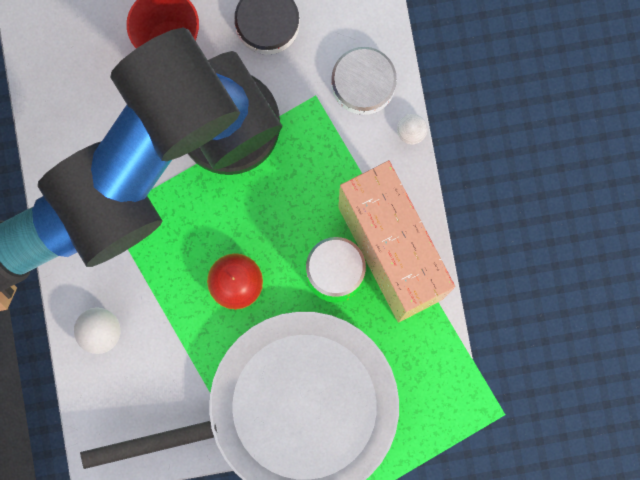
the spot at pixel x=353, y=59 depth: 215 cm
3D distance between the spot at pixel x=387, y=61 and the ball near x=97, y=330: 51 cm
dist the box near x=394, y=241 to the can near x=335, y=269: 12 cm
